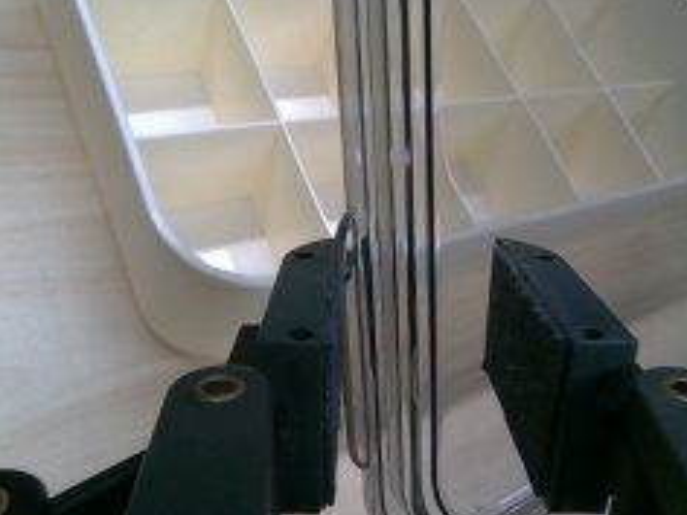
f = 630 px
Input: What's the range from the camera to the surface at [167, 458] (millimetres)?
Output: About 62 millimetres from the camera.
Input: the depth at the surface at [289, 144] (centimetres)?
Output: Somewhere near 21.9 centimetres.
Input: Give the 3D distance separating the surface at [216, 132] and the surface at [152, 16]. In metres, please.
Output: Approximately 0.064 metres.
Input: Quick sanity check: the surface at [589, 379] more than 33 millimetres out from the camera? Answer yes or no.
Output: yes
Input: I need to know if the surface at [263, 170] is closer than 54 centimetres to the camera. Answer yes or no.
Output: yes
